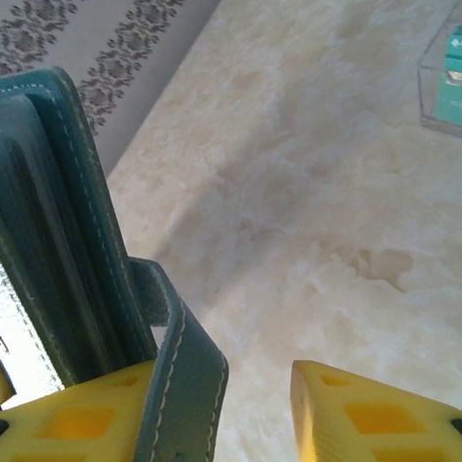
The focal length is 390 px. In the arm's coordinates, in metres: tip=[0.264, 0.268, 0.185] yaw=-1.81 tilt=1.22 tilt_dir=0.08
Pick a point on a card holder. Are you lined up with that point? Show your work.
Card holder: at (40, 219)
Going straight down, the gripper lands at: (231, 380)
Error right in the image ≈ 0.004 m
Error up in the image ≈ 0.014 m
Image right, in the arm's axes = (cos(yaw), sin(yaw)) = (cos(-1.81), sin(-1.81)) = (-0.237, -0.972)
Image up, in the arm's axes = (-sin(yaw), cos(yaw)) = (0.972, -0.237)
Move = error right × image right + error up × image up = 0.004 × (-0.237, -0.972) + 0.014 × (0.972, -0.237) = (0.013, -0.007) m
Target = tip + move = (0.264, 0.268) + (0.013, -0.007) = (0.277, 0.261) m
Distance to move = √(0.013² + (-0.007)²) = 0.015 m
Lined up (within 0.02 m)? 0.015 < 0.02, so yes
